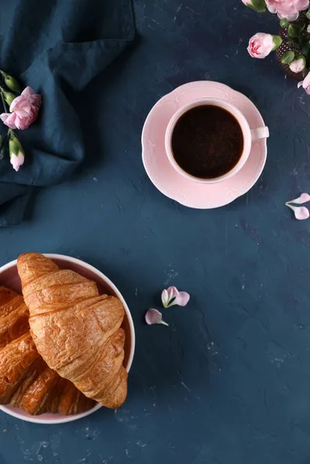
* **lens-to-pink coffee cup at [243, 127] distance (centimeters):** 91.6
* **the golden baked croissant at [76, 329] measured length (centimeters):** 18.4
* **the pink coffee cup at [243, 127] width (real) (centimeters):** 9.0
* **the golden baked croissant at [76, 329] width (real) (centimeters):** 9.9
